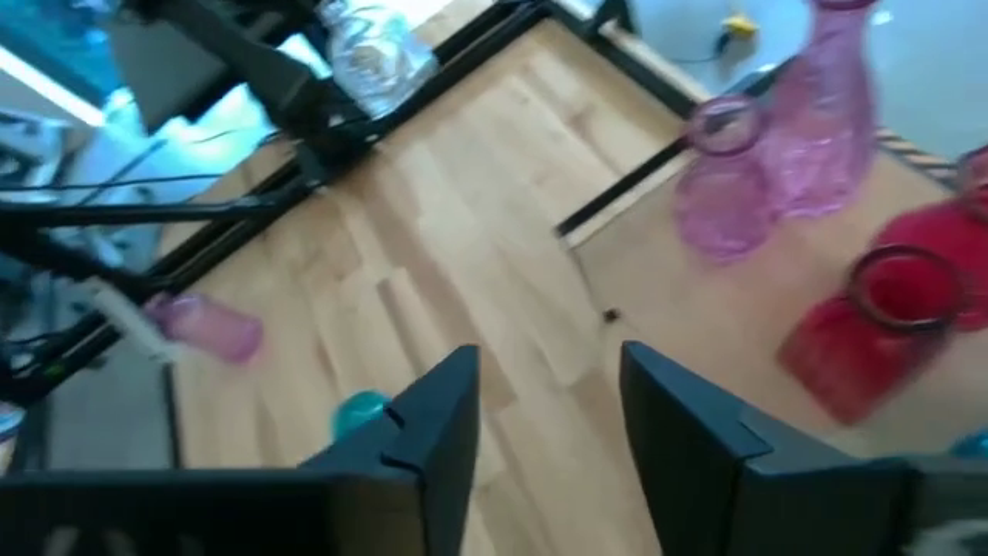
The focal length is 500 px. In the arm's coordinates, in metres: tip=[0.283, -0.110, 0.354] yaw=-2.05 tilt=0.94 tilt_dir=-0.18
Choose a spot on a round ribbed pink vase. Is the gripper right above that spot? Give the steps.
Round ribbed pink vase: at (726, 215)
Spot straight below the gripper: (686, 508)
Error right in the image ~ 0.060 m
Error up in the image ~ 0.135 m
Image right, in the arm's axes = (cos(yaw), sin(yaw)) = (cos(-2.05), sin(-2.05)) = (-0.461, -0.887)
Image up, in the arm's axes = (-sin(yaw), cos(yaw)) = (0.887, -0.461)
Move = error right * image right + error up * image up = 0.060 * (-0.461, -0.887) + 0.135 * (0.887, -0.461) = (0.092, -0.115) m
Goal = tip + move = (0.283, -0.110) + (0.092, -0.115) = (0.375, -0.225) m
Length of the move = sqrt(0.092**2 + (-0.115)**2) = 0.147 m
Lined up (within 0.02 m)? 0.147 >= 0.02, so no
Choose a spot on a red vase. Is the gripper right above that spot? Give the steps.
Red vase: at (920, 300)
Spot straight below the gripper: (686, 508)
Error right in the image ~ 0.111 m
Error up in the image ~ 0.046 m
Image right, in the arm's axes = (cos(yaw), sin(yaw)) = (cos(-2.05), sin(-2.05)) = (-0.461, -0.887)
Image up, in the arm's axes = (-sin(yaw), cos(yaw)) = (0.887, -0.461)
Move = error right * image right + error up * image up = 0.111 * (-0.461, -0.887) + 0.046 * (0.887, -0.461) = (-0.010, -0.120) m
Goal = tip + move = (0.283, -0.110) + (-0.010, -0.120) = (0.273, -0.230) m
Length of the move = sqrt((-0.010)**2 + (-0.120)**2) = 0.120 m
Lined up (within 0.02 m)? 0.120 >= 0.02, so no
